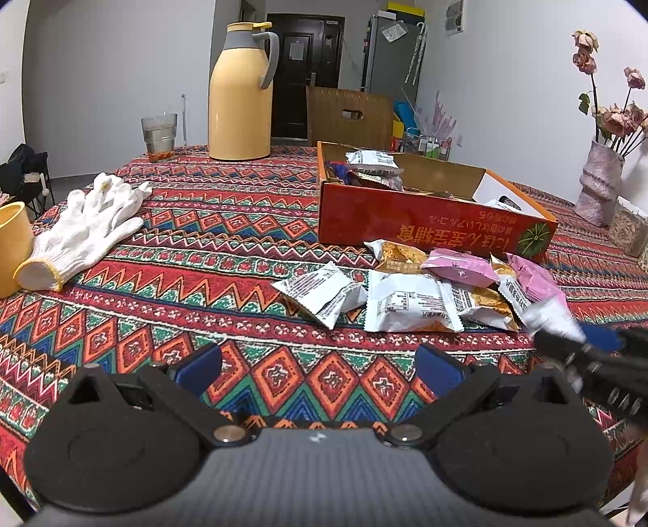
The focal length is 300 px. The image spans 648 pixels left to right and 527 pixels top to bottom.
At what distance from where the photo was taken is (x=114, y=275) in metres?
0.250

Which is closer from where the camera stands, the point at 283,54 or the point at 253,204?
the point at 253,204

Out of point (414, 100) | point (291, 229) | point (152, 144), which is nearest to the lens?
point (291, 229)

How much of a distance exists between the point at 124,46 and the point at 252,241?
319.6 centimetres

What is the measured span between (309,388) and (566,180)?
1.255 m

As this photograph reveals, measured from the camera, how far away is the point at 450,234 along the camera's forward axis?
0.324m

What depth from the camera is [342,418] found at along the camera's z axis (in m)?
0.164

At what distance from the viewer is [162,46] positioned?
193.4cm

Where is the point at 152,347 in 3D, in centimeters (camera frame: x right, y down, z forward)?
(-12.0, 5.5, 18.9)

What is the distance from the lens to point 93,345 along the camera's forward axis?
180 mm

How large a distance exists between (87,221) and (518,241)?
558 millimetres

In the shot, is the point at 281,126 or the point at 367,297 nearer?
the point at 367,297

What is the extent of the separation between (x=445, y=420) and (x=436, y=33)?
311.0 centimetres

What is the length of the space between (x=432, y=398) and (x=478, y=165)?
5.877 feet

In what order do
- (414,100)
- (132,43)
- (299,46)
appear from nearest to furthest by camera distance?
1. (132,43)
2. (414,100)
3. (299,46)

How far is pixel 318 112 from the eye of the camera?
3.658 feet

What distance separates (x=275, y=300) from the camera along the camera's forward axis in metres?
0.249

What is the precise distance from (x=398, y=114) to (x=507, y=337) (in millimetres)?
2791

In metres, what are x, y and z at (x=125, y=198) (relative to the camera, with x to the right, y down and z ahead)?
(-0.261, -0.097, 0.339)

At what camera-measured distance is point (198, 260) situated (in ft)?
0.929

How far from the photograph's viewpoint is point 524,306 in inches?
9.73

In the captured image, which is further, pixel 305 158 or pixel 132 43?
pixel 132 43

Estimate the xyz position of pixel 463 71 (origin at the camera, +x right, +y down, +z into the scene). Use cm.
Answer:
(102.1, -140.5, 162.0)
